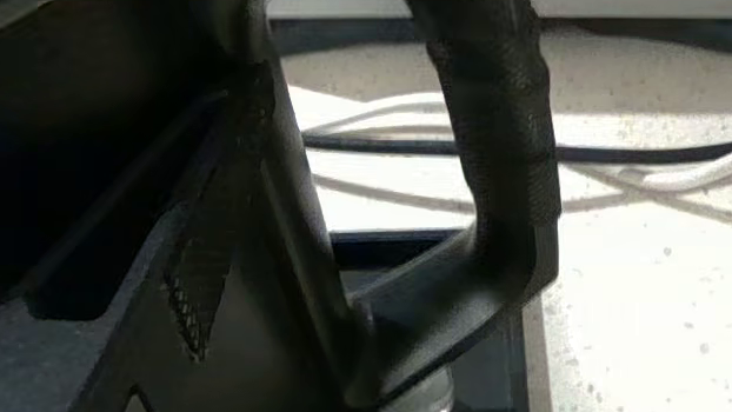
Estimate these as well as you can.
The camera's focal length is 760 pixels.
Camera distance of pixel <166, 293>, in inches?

Around 3.5 inches.

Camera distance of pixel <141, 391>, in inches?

Around 3.3 inches.

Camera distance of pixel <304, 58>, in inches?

Around 14.6 inches.

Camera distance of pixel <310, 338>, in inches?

Around 6.1 inches.

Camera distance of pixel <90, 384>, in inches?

Around 2.9 inches.

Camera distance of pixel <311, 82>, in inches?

Around 14.1 inches.

